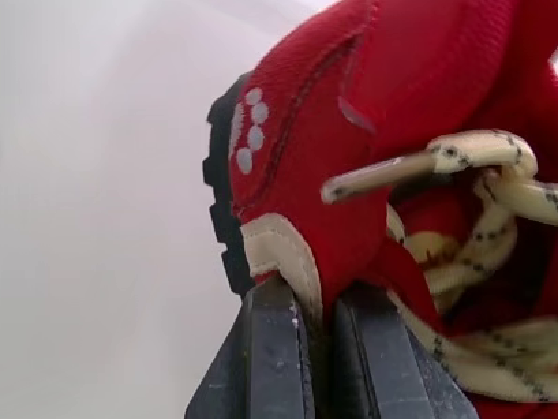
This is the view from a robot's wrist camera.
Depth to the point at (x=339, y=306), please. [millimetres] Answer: 81 mm.
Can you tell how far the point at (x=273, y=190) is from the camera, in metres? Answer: 0.089 m.
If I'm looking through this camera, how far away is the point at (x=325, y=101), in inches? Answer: 3.3 in.
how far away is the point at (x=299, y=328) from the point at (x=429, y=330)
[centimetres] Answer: 2.4 cm.
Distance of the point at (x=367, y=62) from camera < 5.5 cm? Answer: No.
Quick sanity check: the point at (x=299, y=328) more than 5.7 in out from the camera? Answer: No.
